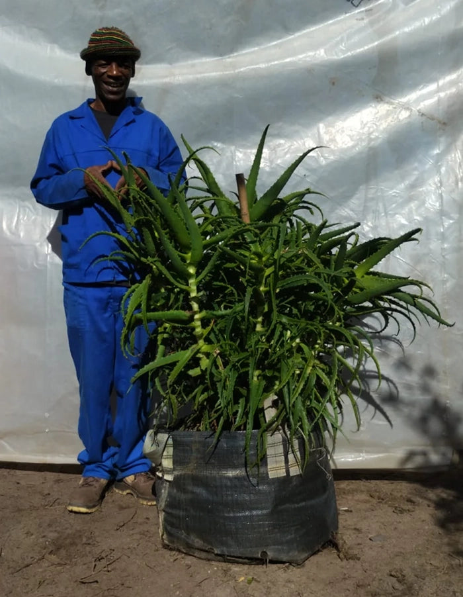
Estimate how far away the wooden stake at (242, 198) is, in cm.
250.8
